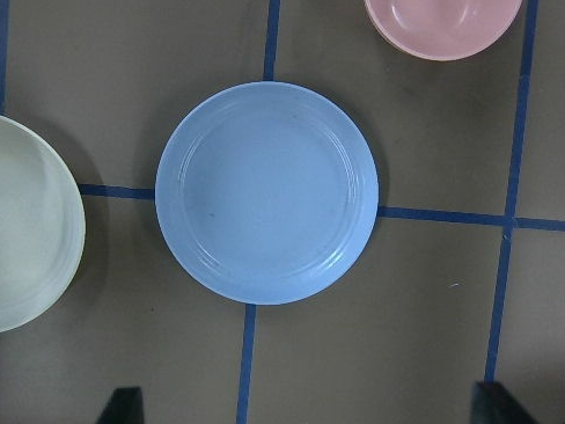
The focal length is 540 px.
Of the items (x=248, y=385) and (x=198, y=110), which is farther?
(x=248, y=385)

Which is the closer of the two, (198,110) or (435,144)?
(198,110)

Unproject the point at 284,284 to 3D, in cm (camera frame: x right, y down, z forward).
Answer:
(0.2, 6.8, 50.9)

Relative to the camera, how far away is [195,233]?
0.50 meters

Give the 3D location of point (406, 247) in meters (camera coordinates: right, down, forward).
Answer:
(0.119, 0.034, 0.522)

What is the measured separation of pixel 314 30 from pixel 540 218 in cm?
28.0

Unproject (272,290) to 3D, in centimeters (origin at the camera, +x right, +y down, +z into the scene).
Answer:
(-0.9, 7.3, 50.7)

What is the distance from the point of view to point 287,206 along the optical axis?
507 millimetres

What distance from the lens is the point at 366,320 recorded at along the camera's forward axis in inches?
20.75

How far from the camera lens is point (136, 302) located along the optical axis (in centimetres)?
51.2

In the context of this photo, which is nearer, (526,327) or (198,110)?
(198,110)

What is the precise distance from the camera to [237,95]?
48.0cm

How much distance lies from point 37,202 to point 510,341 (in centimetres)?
47.1

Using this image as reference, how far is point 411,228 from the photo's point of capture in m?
0.52

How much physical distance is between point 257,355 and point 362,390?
0.11 m

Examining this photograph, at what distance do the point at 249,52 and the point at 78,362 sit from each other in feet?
1.10

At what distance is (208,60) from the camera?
0.49 meters

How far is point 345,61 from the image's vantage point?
0.50 metres

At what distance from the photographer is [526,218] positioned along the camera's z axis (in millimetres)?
526

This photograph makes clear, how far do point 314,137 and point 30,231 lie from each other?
277mm

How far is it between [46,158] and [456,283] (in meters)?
0.40
